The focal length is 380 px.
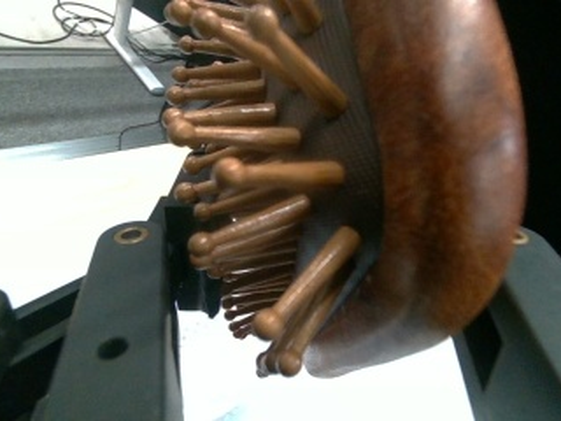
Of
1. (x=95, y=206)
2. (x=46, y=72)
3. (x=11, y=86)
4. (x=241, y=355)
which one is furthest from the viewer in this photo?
(x=46, y=72)

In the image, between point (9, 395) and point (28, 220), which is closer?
point (9, 395)

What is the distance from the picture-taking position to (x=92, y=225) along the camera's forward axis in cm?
36.5

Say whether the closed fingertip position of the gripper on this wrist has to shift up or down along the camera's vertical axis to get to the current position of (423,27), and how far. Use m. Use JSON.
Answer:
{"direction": "up", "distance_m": 0.020}

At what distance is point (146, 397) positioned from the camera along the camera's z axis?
0.050 m

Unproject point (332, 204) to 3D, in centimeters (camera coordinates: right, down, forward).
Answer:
(1.0, -0.1, 7.7)

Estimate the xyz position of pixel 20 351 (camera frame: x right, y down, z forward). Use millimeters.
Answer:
(-47, 25, 67)

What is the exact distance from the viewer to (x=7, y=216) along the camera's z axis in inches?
13.61

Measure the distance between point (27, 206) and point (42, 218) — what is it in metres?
0.020

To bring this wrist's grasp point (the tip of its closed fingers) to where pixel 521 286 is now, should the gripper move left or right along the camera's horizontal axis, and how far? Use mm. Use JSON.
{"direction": "right", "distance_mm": 40}

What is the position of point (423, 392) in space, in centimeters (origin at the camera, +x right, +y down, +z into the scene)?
(15.0, 19.1, 40.0)

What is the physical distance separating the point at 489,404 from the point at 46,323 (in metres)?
0.088

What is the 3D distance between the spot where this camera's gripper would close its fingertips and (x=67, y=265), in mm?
288

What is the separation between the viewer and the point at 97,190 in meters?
0.408

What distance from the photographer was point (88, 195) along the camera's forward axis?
1.306ft

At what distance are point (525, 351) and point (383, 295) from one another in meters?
0.023

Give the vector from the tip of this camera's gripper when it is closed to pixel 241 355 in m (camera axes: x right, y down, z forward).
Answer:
(-0.038, 0.133, 0.228)

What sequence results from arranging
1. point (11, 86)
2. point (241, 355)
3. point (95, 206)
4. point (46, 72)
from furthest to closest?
point (46, 72) > point (11, 86) > point (95, 206) > point (241, 355)

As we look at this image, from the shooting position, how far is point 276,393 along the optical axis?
0.329m

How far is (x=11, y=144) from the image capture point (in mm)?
1132

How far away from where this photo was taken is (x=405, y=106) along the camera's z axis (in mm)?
55

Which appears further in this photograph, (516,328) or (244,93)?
(244,93)

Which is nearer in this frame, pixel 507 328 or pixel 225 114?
pixel 507 328

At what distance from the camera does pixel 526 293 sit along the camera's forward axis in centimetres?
6.7

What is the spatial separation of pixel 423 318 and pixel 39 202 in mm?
403

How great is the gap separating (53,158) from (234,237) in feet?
4.267

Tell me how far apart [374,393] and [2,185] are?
1.367ft
